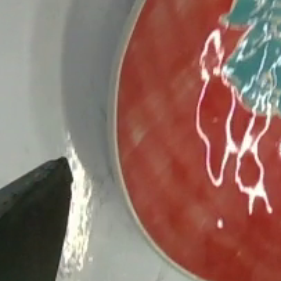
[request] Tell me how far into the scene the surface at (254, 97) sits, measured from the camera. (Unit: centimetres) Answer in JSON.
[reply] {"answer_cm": 26.8}
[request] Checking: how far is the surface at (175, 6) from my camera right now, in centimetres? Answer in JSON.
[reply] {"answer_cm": 22.3}
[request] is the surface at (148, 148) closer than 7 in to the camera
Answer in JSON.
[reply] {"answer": false}
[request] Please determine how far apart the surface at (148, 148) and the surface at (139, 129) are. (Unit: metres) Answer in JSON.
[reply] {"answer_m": 0.012}
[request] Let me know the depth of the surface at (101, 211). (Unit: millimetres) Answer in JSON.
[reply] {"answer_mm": 265}
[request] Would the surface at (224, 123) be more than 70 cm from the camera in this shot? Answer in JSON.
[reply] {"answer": false}
